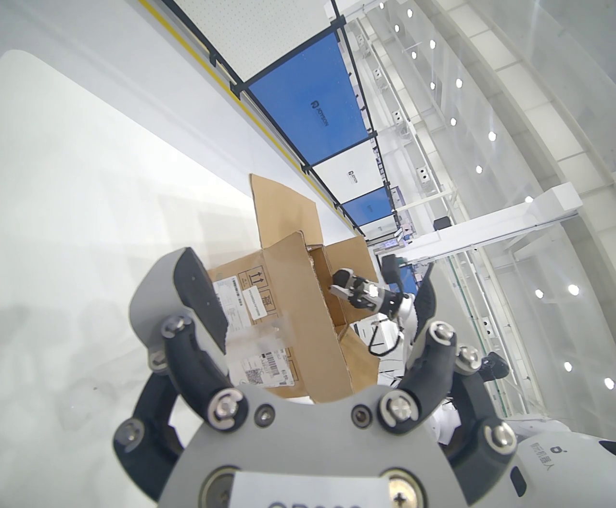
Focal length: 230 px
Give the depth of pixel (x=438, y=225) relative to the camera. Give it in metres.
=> About 5.89m.
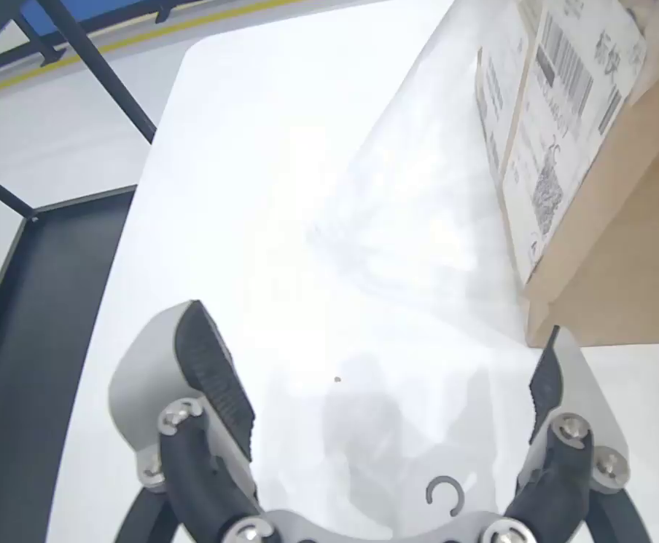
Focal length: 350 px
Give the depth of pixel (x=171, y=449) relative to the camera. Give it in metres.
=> About 0.07m.
